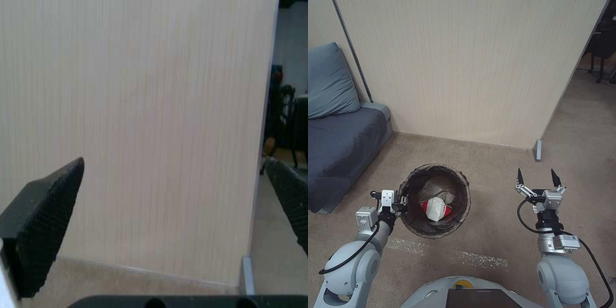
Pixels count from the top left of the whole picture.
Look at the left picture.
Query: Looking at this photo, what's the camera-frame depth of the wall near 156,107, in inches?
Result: It's about 26.3 inches away.
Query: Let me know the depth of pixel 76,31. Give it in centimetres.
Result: It's roughly 66.7 centimetres from the lens.
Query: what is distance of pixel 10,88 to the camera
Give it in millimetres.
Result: Estimated at 735 millimetres.
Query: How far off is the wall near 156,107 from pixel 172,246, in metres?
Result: Straight line: 0.374 metres.
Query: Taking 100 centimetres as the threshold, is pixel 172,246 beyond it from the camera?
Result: no
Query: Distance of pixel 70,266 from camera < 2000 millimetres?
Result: yes
